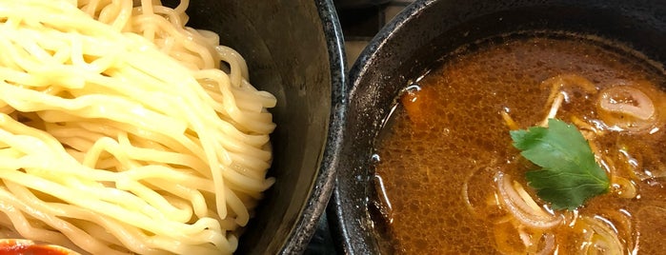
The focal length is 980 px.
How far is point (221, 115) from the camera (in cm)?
30.4
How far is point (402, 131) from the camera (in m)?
0.367
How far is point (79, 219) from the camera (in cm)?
28.3
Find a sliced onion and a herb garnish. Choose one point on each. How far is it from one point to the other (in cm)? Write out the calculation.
Sliced onion: pixel (523, 205), depth ~ 35.0 cm
Herb garnish: pixel (560, 165), depth ~ 34.4 cm
Difference across the image ~ 1.9 cm
Depth difference = 35.0 - 34.4 = 0.6 cm
Total distance = sqrt(difference across the image**2 + depth difference**2) = sqrt(1.9**2 + 0.6**2) = 2.0 cm
